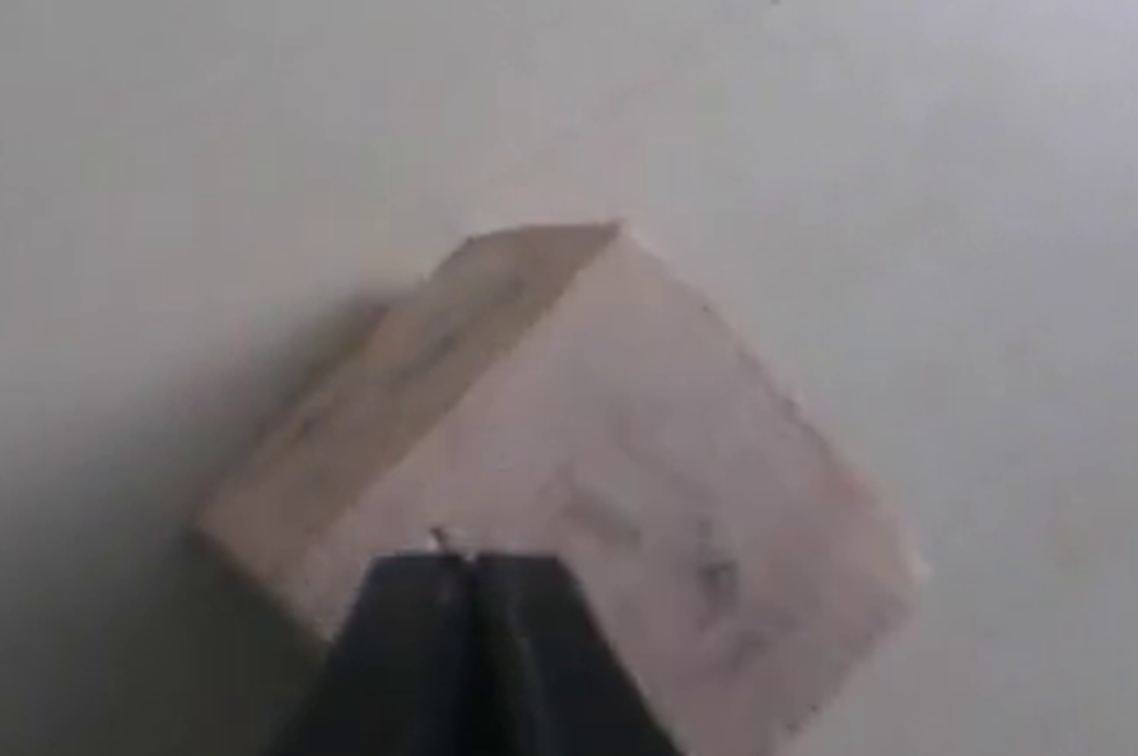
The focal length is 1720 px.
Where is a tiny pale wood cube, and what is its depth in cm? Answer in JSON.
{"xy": [554, 400], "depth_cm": 13.5}
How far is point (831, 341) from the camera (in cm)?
19.4
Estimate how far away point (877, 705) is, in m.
0.189
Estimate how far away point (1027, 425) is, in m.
0.204
